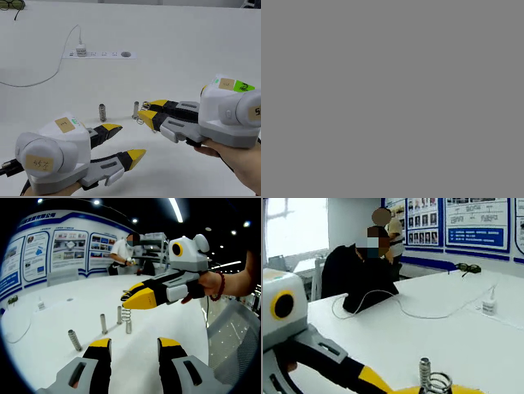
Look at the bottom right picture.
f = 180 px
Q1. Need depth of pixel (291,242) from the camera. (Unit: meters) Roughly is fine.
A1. It's roughly 3.85 m from the lens.

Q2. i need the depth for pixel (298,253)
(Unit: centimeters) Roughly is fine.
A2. Maybe 401 cm.

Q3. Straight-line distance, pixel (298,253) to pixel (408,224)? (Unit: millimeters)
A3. Somewhere around 2778 mm.

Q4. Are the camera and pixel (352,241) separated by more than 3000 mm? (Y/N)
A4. Y

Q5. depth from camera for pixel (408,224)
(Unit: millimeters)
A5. 3676 mm or so.

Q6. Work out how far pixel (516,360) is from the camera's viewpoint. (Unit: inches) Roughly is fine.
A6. Estimated at 10 in.

